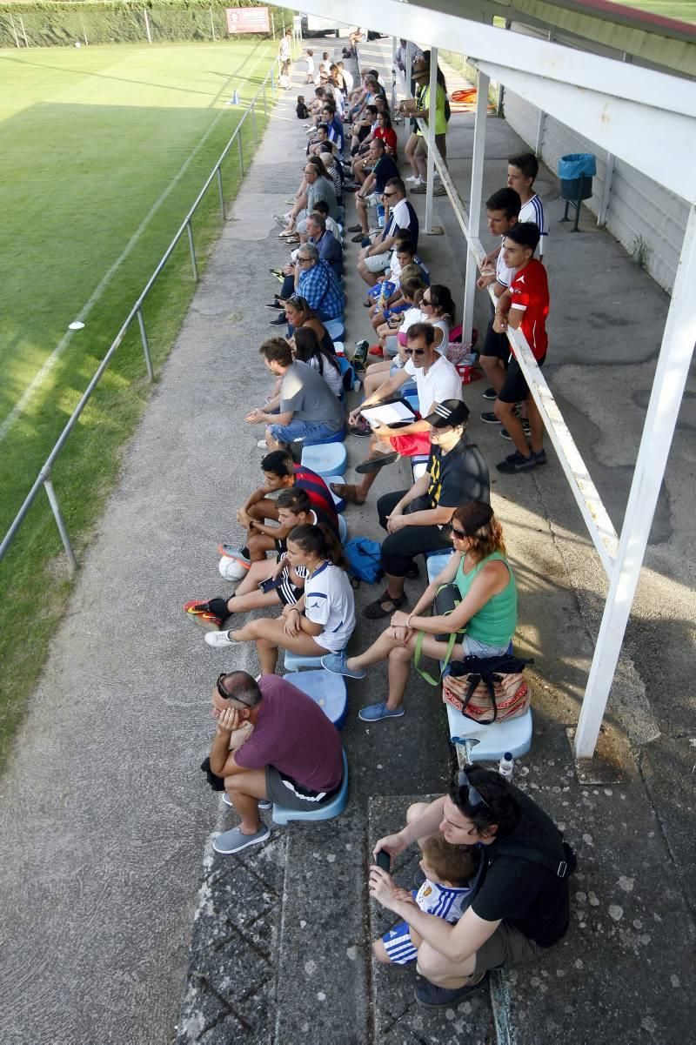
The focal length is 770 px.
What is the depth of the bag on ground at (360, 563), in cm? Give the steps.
Edge pixels: (363, 536), (363, 582)
Physical span ≈ 30.6 cm
Span in pixels = 582 − 536 = 46 px
Depth = focal length × physical span ÷ span in pixels = 770 × 30.6 ÷ 46 = 512.2 cm
